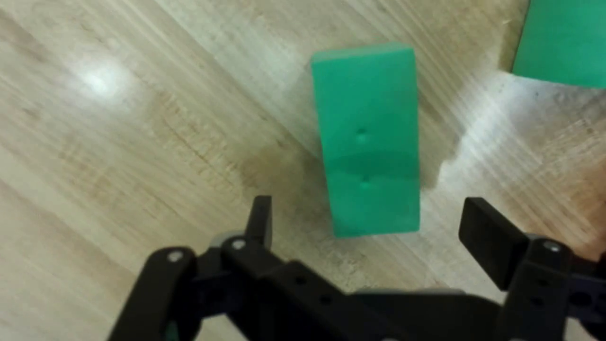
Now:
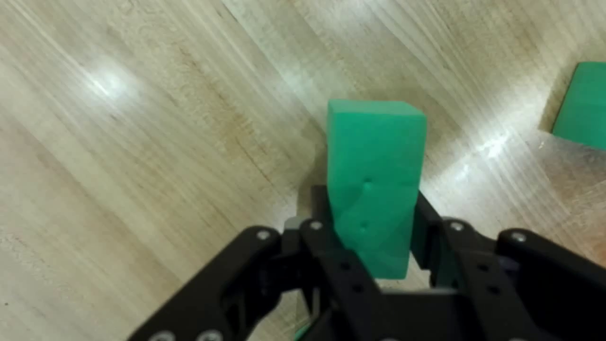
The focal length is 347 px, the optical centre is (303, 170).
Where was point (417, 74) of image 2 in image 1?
[349, 21]
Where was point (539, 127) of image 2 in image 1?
[497, 67]
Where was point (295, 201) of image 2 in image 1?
[239, 181]
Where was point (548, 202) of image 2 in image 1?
[517, 152]
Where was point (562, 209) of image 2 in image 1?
[533, 158]
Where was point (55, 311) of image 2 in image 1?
[18, 319]
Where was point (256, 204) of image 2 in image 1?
[199, 188]
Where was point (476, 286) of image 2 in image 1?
on the gripper
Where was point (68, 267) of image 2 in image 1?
[20, 274]
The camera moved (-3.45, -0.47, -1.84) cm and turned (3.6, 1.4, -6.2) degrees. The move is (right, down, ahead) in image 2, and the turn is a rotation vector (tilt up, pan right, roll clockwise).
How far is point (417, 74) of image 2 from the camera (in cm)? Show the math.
In image 1: (349, 21)
Lens distortion: small
Corrected for the turn = (349, 21) rotated by (-3.6, -1.4, 6.2) degrees = (354, 52)
Disparity in x = 354 - 417 = -63 px
Pixels from centre = 354 - 303 = 51 px
Depth = (focal length * move right - pixels from centre * move ahead) / disparity = (347 * (-3.45) - 51 * (-1.84)) / (-63) = (-1197.15 - (-93.84)) / (-63) = -1103.31 / (-63) = 17.5 cm
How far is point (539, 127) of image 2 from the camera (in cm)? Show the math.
In image 1: (497, 67)
Lens distortion: small
Corrected for the turn = (497, 67) rotated by (-3.6, -1.4, 6.2) degrees = (492, 112)
Disparity in x = 492 - 539 = -47 px
Pixels from centre = 492 - 303 = 189 px
Depth = (focal length * move right - pixels from centre * move ahead) / disparity = (347 * (-3.45) - 189 * (-1.84)) / (-47) = (-1197.15 - (-347.76)) / (-47) = -849.39 / (-47) = 18.1 cm
